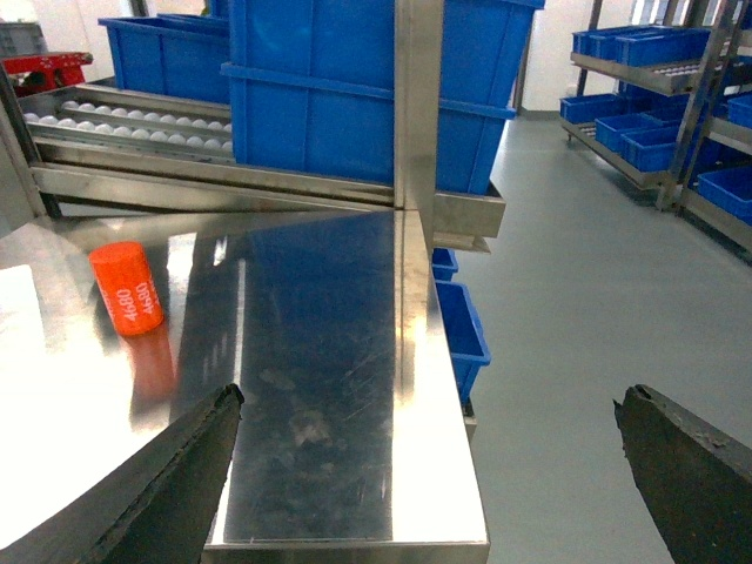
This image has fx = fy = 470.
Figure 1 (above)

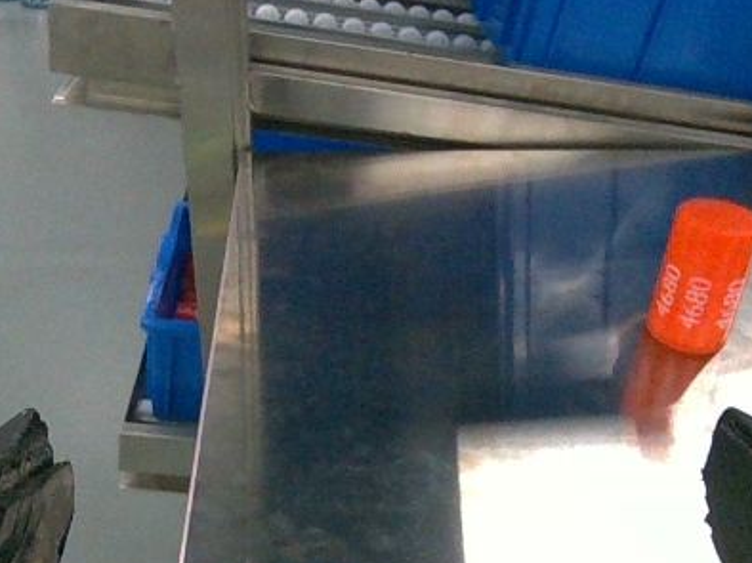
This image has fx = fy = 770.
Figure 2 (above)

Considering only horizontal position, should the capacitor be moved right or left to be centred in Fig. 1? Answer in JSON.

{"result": "right"}

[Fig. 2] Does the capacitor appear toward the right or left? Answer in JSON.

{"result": "right"}

